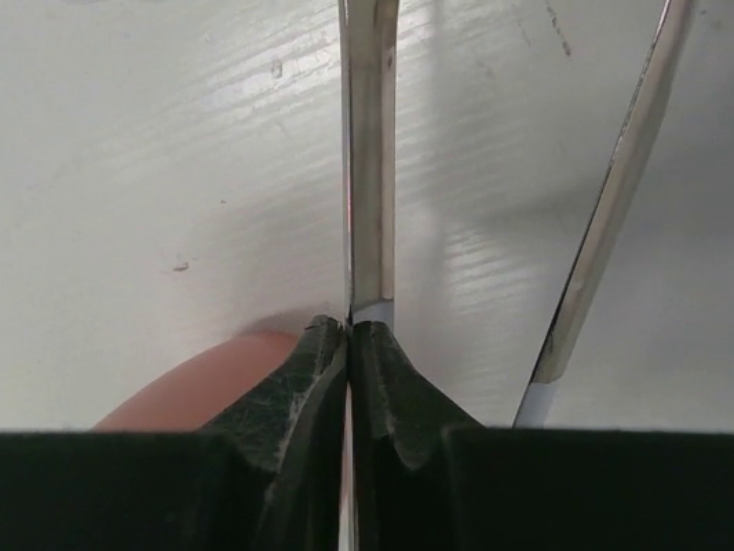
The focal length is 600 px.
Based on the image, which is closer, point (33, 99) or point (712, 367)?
point (712, 367)

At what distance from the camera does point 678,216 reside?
6.31 inches

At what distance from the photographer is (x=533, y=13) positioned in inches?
5.94

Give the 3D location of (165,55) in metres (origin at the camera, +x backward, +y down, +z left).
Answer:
(-0.188, -0.071, 0.065)

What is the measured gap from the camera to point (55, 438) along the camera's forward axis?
3.4cm

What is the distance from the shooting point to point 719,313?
16.7 cm

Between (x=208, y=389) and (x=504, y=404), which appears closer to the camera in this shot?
(x=208, y=389)

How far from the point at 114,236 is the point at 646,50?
7.46 inches

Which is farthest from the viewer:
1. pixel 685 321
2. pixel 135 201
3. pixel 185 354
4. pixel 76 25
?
pixel 185 354

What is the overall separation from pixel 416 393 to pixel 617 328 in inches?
4.26

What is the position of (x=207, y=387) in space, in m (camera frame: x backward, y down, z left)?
(-0.181, 0.034, 0.048)

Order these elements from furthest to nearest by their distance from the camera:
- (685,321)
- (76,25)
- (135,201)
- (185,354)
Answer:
(185,354) > (135,201) > (76,25) > (685,321)

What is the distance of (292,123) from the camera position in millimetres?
184

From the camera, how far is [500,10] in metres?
0.153

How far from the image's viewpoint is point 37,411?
0.287 m

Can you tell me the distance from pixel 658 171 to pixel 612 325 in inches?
1.89

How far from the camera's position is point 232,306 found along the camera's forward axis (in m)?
0.223

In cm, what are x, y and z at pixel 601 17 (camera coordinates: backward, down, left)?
(-14.7, -6.5, -5.9)

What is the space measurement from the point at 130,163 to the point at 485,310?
0.134 meters

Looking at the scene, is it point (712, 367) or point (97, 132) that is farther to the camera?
point (97, 132)

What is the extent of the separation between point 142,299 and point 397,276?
0.108 metres

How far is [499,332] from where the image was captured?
19.2cm

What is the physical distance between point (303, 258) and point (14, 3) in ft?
0.435
